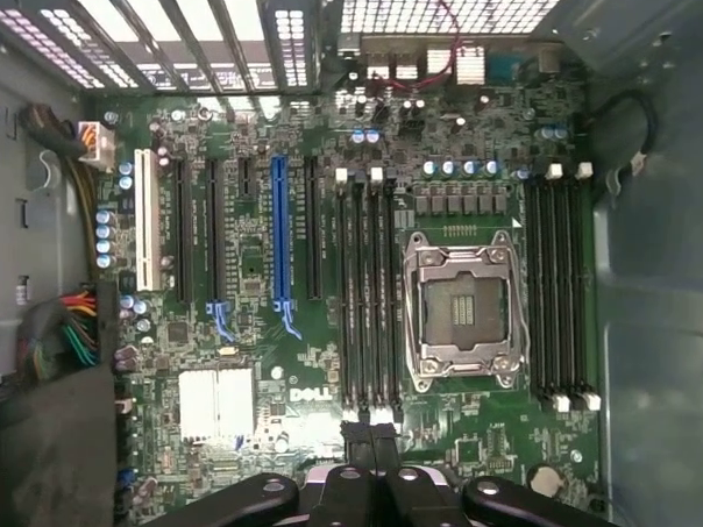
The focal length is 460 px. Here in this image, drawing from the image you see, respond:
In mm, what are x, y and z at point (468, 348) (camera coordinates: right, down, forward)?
(75, 55, 296)

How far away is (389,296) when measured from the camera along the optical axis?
29.3 centimetres

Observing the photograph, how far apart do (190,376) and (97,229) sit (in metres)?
0.107

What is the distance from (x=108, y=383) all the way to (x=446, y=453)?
0.211 metres

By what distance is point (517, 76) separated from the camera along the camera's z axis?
30.4cm

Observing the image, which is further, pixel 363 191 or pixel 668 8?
pixel 363 191

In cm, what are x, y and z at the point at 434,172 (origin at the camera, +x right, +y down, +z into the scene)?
(5.3, -5.8, 29.4)

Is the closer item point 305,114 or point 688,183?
point 688,183

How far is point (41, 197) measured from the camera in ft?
0.792

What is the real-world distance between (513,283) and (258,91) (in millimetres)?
206

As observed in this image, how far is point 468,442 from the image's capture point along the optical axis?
298 millimetres

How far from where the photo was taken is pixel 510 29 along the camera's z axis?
0.265 meters

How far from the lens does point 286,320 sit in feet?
0.918

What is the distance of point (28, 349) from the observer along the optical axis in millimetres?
213

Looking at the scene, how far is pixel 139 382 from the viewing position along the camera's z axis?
284 mm

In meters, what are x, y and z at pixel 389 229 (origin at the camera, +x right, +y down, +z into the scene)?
(0.024, -0.021, 0.293)

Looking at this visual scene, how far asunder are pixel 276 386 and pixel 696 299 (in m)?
0.235

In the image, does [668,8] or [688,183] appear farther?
[688,183]

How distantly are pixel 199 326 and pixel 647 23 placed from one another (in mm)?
289

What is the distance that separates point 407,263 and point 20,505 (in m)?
0.224

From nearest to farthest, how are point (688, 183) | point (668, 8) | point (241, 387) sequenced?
point (668, 8)
point (688, 183)
point (241, 387)

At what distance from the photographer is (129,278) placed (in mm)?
281

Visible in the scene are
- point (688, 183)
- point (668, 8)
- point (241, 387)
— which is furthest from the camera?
point (241, 387)
